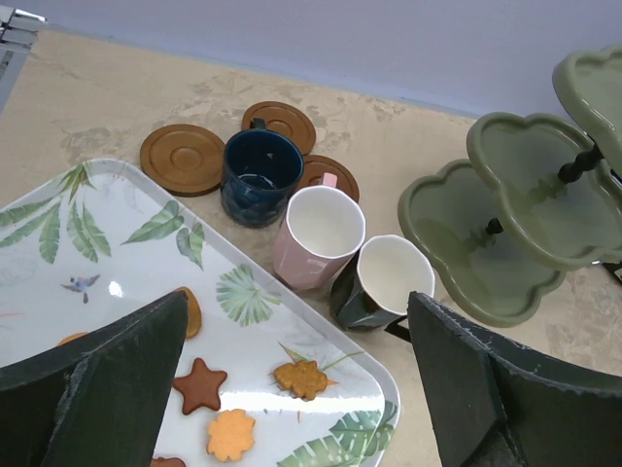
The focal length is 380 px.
Reading the photo as a north-up map, which of the pinkish-white cup at pixel (321, 235) or the brown leaf biscuit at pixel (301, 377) would you reach first when walking in from its northern edge?
Answer: the pinkish-white cup
The leaf-patterned tray at pixel (98, 240) lands on which side, right or left, if the image is flipped top-to-bottom?
Answer: left
